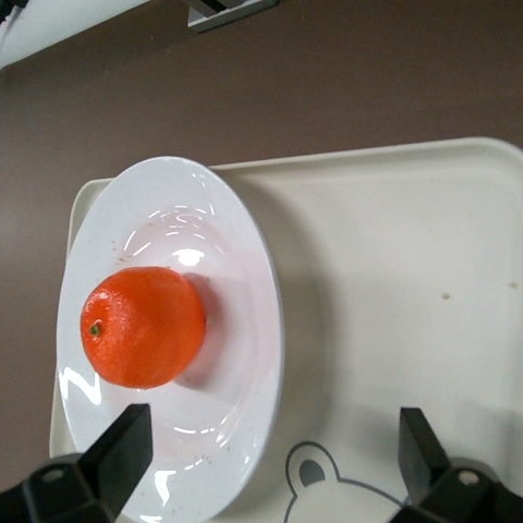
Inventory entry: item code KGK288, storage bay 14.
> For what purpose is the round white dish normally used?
Serving or holding food
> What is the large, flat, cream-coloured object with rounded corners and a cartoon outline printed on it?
A serving tray
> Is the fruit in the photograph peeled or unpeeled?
The fruit is unpeeled.
> what move, relative to the hand itself, reaches the plate seen at (x=161, y=458)
left 86 mm / down 85 mm / forward 110 mm
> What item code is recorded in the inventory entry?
KGK288
